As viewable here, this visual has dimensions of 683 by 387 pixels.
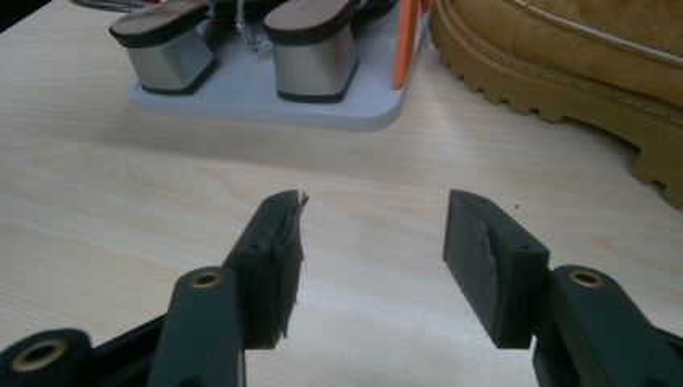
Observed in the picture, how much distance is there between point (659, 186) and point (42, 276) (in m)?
0.341

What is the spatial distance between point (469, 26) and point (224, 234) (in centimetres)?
19.7

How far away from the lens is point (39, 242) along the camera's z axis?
223 mm

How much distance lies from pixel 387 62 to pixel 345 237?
14.4cm

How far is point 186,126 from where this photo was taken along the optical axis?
0.270 meters

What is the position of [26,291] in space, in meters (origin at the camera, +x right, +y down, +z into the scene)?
(-0.183, 0.057, 0.202)

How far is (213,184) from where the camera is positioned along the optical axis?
0.228 metres

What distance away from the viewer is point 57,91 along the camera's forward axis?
0.344 metres

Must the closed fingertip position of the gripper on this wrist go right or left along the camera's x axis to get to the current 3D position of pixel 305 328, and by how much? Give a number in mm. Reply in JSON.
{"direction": "left", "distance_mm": 25}

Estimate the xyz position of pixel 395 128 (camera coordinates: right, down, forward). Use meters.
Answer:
(0.036, -0.043, 0.230)

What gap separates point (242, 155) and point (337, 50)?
0.093 meters

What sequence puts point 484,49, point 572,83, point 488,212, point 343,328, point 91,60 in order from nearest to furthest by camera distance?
point 488,212 < point 343,328 < point 572,83 < point 484,49 < point 91,60

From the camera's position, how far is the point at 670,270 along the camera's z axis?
0.488 feet

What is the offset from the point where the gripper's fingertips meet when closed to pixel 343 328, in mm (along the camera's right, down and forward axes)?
(-7, 54, 46)

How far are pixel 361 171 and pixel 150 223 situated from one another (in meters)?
0.135

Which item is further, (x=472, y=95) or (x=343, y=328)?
(x=472, y=95)

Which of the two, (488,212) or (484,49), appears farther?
(484,49)

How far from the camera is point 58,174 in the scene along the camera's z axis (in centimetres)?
26.2

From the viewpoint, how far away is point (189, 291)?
0.206 feet

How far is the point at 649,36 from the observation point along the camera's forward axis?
14.2 centimetres

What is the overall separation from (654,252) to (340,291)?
141mm

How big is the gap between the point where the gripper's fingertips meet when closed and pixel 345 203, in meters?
0.087

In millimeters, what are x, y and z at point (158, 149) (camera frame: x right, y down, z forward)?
(-136, -33, 260)

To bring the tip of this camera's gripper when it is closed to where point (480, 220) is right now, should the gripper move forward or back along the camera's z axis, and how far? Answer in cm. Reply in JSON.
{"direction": "back", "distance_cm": 3.0}

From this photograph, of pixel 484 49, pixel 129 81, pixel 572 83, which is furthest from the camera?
pixel 129 81

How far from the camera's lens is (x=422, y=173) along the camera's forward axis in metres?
0.203
